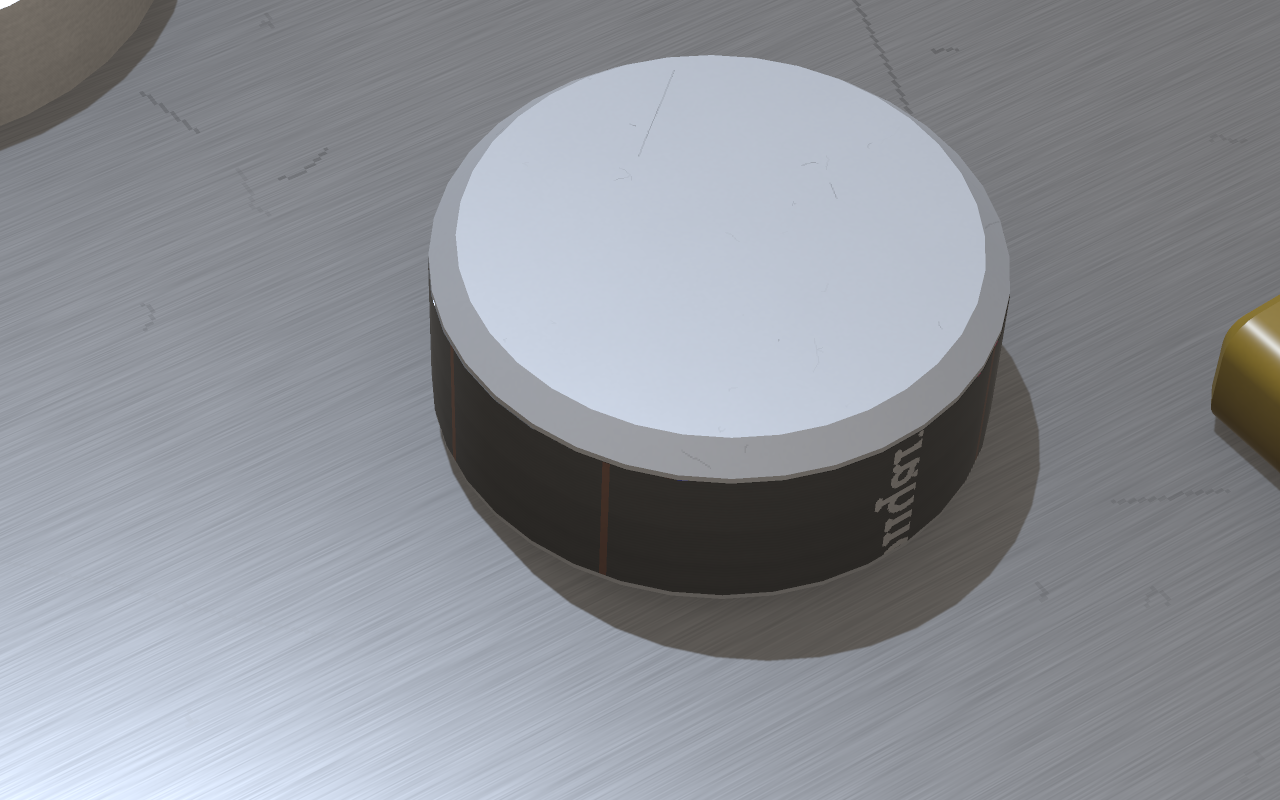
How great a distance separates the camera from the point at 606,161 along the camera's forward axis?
471 millimetres

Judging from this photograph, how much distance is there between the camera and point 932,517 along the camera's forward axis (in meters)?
0.466

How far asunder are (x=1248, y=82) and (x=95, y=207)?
194mm

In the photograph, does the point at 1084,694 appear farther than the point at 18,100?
No

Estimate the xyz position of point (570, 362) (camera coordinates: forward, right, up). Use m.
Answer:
(0.444, -0.010, 0.005)

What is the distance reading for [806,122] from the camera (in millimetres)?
477

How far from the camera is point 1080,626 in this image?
0.460 m

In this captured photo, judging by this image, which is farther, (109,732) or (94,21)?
(94,21)

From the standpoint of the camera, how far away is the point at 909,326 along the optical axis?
0.451 meters

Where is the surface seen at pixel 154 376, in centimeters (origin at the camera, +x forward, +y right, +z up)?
(48.7, -7.4, 0.4)

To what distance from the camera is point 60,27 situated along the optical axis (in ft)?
1.696

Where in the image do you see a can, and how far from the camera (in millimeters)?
[715,325], 450 millimeters

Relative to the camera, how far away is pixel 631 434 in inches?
17.21

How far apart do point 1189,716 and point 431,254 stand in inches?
5.01

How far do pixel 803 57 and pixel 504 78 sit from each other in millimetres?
51

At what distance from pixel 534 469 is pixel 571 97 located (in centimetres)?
6.3

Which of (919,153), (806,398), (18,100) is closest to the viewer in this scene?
(806,398)

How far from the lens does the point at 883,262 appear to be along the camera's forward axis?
0.459 metres
